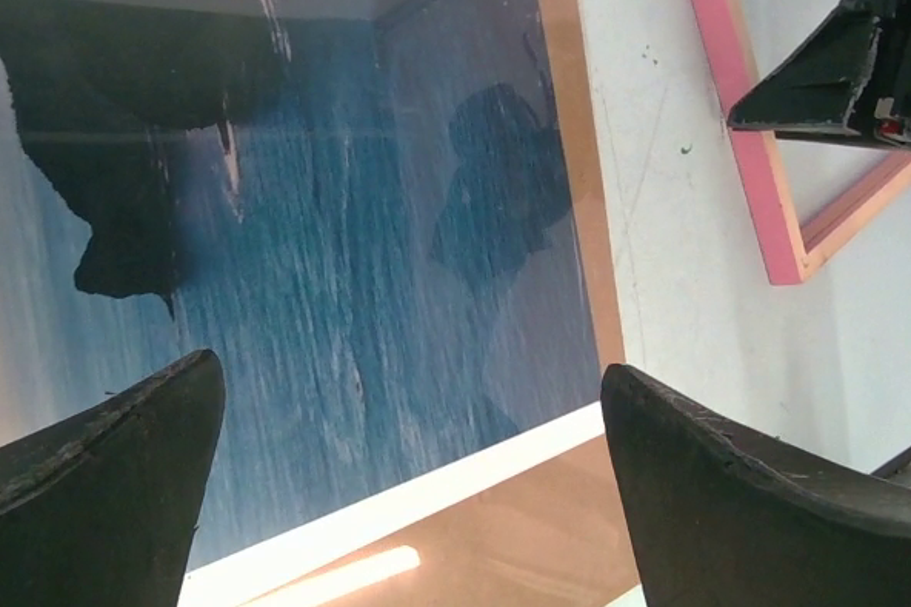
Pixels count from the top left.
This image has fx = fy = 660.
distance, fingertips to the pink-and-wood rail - 379 mm
